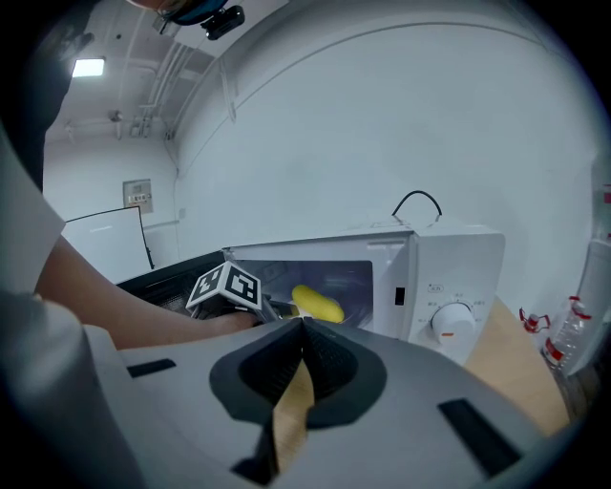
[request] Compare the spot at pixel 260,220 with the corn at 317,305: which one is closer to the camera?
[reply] the corn at 317,305
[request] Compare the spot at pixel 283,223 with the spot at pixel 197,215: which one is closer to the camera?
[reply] the spot at pixel 283,223
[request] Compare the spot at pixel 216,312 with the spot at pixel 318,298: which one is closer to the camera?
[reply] the spot at pixel 216,312
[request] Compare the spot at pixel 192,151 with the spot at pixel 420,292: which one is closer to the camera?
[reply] the spot at pixel 420,292
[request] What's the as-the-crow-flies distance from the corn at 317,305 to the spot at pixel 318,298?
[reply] 19 mm
